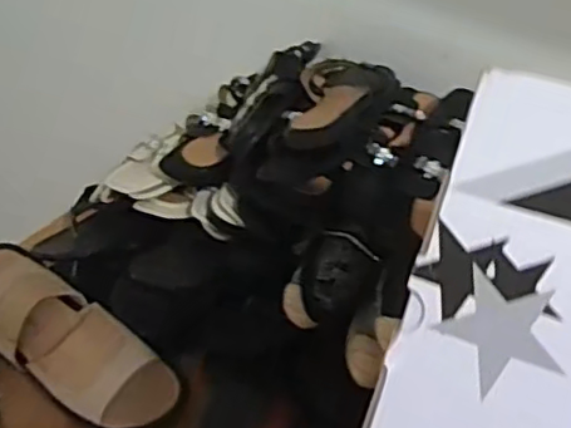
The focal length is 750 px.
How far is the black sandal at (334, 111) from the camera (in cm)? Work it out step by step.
Opposite edges: (287, 146), (396, 77)
Real span ≈ 14.6 cm
Span in the image = √((396 - 287)² + (146 - 77)²) = 129 px
Distance = focal length · real span / span in the image = 750 · 14.6 / 129 = 84.9 cm
